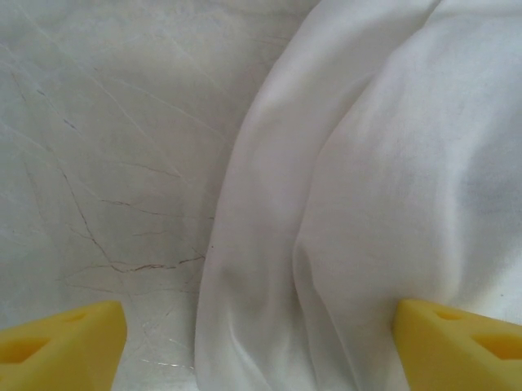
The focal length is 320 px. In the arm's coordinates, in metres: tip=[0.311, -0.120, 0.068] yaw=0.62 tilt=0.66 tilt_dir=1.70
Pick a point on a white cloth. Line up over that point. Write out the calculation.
White cloth: pixel (372, 191)
Where the gripper would land: (231, 298)
Gap right in the picture: about 0.035 m
Gap up in the picture: about 0.037 m
Picture right, in the arm's axes = (cos(yaw), sin(yaw)) = (cos(0.62), sin(0.62)) = (0.814, 0.581)
Picture up, in the arm's axes = (-sin(yaw), cos(yaw)) = (-0.581, 0.814)
Move = gap right * picture right + gap up * picture up = 0.035 * (0.814, 0.581) + 0.037 * (-0.581, 0.814) = (0.007, 0.050) m
Target = tip + move = (0.311, -0.120) + (0.007, 0.050) = (0.318, -0.070) m
Length of the move = sqrt(0.007^2 + 0.050^2) = 0.050 m
Lined up before the move (within 0.02 m)? 0.050 >= 0.02, so no
